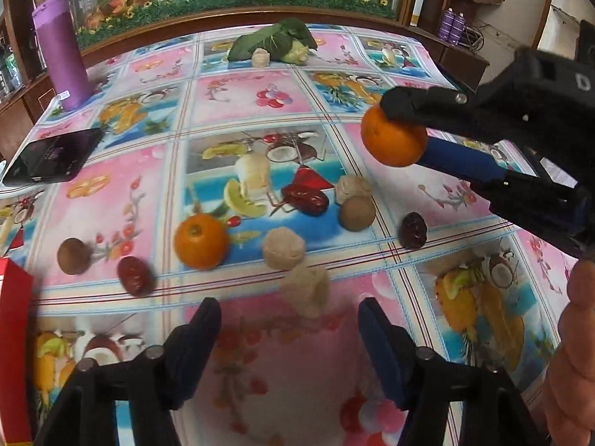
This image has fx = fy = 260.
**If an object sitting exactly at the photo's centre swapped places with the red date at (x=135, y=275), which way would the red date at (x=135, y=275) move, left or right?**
right

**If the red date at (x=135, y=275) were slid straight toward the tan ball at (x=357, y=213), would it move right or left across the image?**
right

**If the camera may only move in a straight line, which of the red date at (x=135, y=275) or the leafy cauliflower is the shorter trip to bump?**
the red date

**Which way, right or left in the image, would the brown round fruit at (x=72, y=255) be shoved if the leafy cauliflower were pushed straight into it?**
left

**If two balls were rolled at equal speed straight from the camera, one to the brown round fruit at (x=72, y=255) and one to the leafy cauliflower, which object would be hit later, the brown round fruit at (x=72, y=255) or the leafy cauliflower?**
the leafy cauliflower

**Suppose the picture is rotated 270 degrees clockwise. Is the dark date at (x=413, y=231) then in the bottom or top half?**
top

